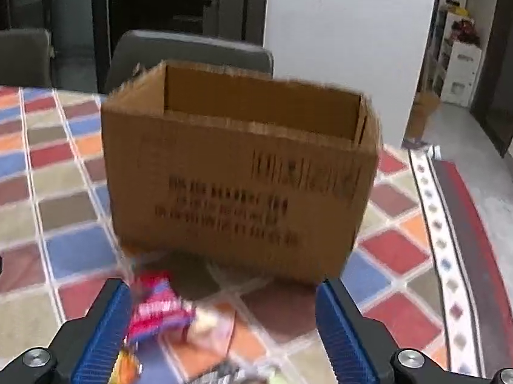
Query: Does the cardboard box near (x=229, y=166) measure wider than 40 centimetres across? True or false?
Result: false
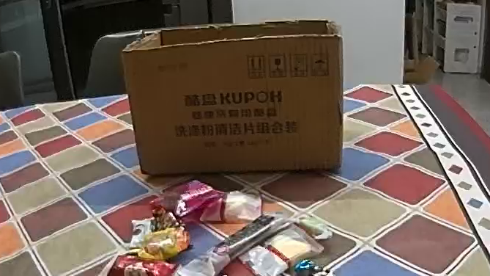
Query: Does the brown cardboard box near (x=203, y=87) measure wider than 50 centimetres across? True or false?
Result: false
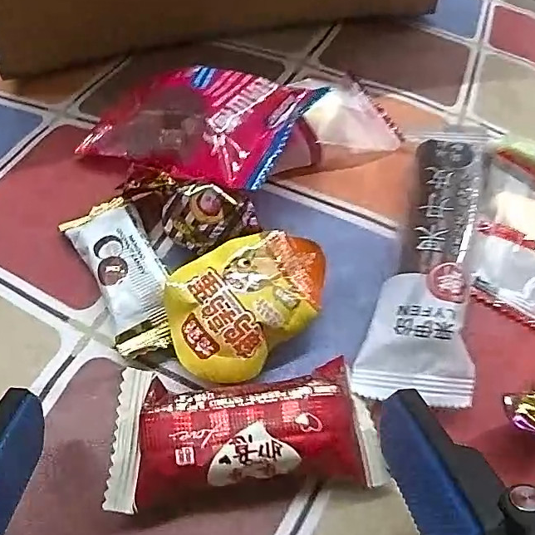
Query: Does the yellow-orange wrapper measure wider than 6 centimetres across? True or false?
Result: false
